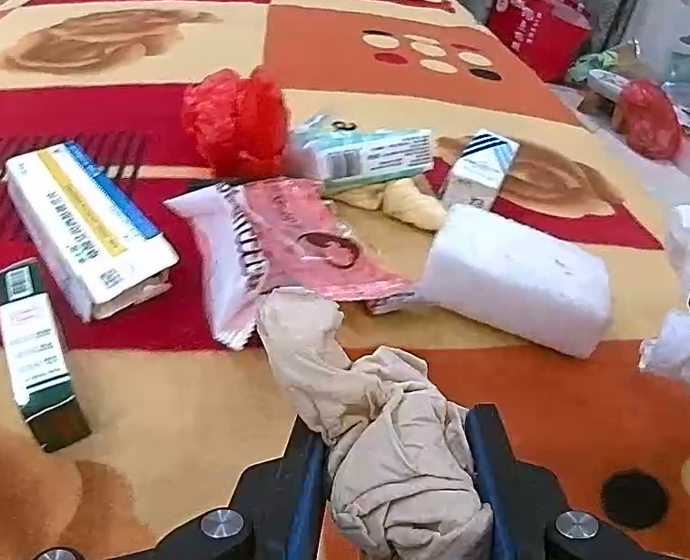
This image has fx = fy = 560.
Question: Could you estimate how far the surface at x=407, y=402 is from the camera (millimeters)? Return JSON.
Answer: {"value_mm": 106}

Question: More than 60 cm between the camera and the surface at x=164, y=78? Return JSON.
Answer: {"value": false}

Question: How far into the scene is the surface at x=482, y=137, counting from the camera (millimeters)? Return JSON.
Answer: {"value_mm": 348}

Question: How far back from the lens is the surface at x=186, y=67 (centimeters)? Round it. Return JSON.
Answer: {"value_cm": 43}

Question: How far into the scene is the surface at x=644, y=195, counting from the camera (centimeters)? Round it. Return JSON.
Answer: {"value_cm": 40}

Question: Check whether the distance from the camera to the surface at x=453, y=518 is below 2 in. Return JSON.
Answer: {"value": false}

